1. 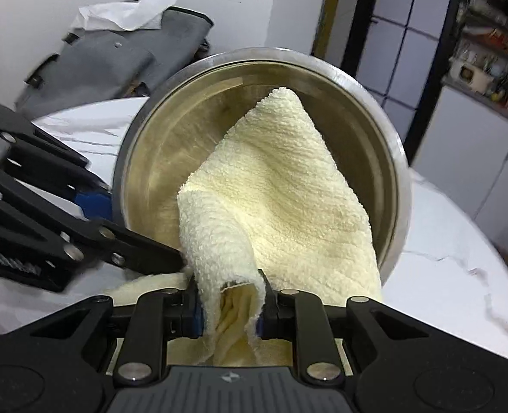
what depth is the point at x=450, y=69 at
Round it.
about 148 cm
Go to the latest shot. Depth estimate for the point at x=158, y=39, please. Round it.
about 56 cm
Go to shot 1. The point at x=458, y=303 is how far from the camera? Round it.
about 22 cm
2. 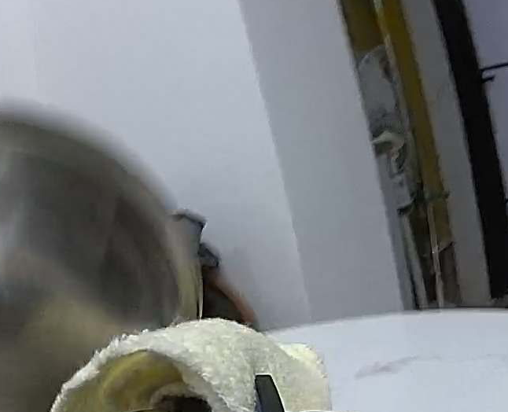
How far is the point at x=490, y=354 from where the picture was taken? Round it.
about 37 cm
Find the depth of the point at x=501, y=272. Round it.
about 243 cm
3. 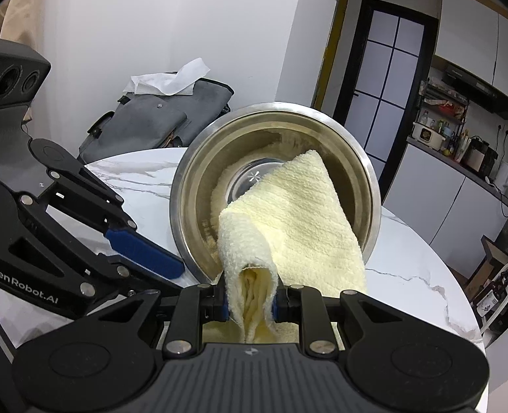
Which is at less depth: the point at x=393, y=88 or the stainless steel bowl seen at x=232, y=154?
the stainless steel bowl seen at x=232, y=154
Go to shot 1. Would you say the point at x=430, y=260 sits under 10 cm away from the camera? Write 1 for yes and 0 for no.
0
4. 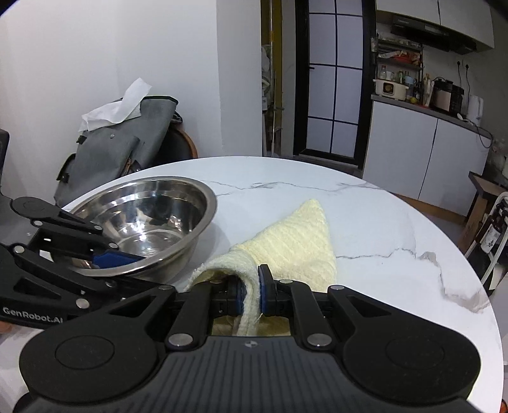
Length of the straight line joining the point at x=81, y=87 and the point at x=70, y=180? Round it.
about 35 cm
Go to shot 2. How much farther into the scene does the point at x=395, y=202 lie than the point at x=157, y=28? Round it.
about 139 cm
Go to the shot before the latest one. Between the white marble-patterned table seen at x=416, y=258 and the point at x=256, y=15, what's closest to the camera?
the white marble-patterned table seen at x=416, y=258
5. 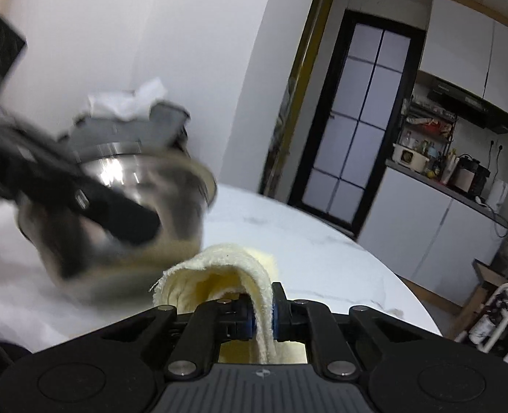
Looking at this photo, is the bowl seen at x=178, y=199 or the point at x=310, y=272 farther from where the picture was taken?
the point at x=310, y=272
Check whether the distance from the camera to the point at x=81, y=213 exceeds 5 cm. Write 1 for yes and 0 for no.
1
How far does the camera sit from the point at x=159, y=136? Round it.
about 61 cm
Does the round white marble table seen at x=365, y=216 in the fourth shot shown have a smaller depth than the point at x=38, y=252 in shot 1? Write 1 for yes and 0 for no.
0
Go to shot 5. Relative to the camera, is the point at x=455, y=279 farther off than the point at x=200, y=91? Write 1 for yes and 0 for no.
1
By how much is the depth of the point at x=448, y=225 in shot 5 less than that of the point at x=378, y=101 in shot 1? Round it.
78 cm
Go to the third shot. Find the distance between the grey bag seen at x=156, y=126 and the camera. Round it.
about 55 cm
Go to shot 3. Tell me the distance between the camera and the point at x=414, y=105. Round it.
about 172 cm
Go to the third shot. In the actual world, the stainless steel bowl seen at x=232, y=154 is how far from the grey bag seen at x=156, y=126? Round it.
about 49 cm
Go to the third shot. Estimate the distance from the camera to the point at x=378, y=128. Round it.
about 205 cm
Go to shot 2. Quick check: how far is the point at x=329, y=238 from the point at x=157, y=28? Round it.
about 38 cm
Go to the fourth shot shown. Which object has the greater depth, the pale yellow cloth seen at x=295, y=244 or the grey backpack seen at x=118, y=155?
the grey backpack
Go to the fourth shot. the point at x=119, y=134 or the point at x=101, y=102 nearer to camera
the point at x=119, y=134
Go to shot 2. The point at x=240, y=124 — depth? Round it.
about 74 cm
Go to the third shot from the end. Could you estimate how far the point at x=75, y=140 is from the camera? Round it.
about 68 cm
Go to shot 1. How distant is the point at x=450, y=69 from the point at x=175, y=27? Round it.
about 164 cm
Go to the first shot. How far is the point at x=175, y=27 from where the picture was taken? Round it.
about 56 cm
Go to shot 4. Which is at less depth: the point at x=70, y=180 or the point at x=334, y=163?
the point at x=70, y=180
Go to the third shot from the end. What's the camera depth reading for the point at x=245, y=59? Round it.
about 59 cm
